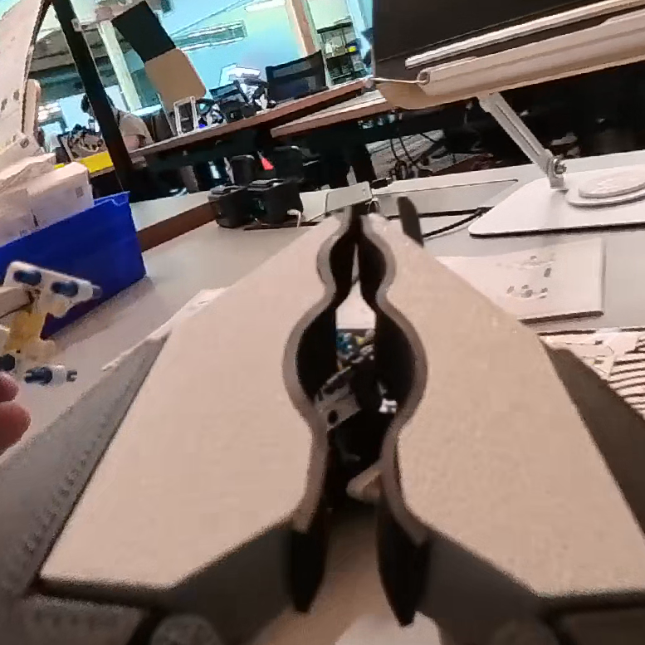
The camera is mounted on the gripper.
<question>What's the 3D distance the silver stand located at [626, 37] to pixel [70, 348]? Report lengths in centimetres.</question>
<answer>About 52.4 cm, straight-line.</answer>
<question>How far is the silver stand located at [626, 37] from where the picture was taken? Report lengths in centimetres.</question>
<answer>I'd say 40.2 cm.</answer>
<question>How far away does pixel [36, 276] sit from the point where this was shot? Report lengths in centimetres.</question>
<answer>The camera is 24.6 cm from pixel [36, 276].</answer>
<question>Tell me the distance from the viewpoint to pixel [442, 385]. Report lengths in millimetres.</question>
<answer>I'd say 88 mm.</answer>
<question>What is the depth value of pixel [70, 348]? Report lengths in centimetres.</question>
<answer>Around 63.5 cm.</answer>
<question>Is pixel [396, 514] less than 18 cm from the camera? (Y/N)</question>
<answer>Y</answer>
